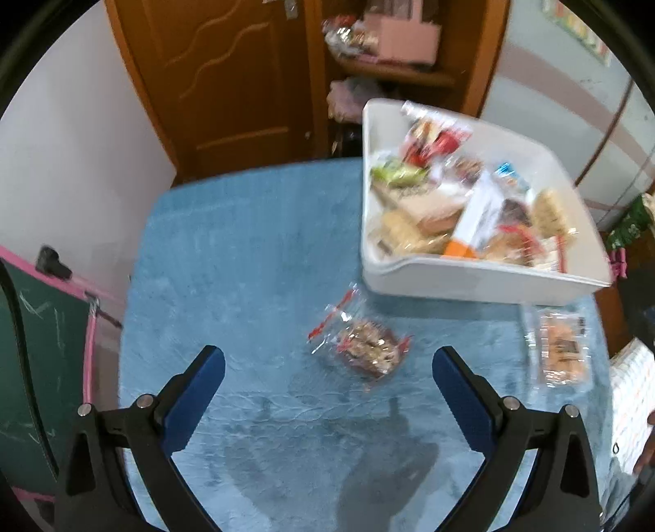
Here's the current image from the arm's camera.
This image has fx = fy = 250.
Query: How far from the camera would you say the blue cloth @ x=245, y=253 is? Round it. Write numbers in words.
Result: Twenty-seven centimetres
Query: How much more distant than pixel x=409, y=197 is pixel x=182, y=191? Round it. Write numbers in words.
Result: Seven centimetres
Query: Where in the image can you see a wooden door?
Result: x=229, y=81
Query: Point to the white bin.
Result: x=470, y=281
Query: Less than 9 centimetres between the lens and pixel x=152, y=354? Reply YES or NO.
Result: NO
